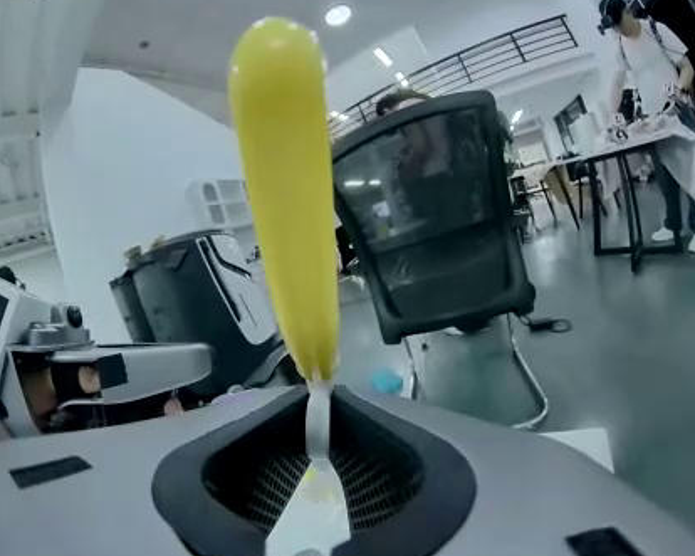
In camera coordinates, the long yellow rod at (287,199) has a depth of 2.9 in.
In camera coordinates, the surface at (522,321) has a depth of 49.1 in.
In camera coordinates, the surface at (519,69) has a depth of 142.4 in.
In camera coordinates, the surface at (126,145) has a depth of 71.6 in.
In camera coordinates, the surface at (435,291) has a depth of 28.6 in.
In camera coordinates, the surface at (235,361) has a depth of 55.6 in.
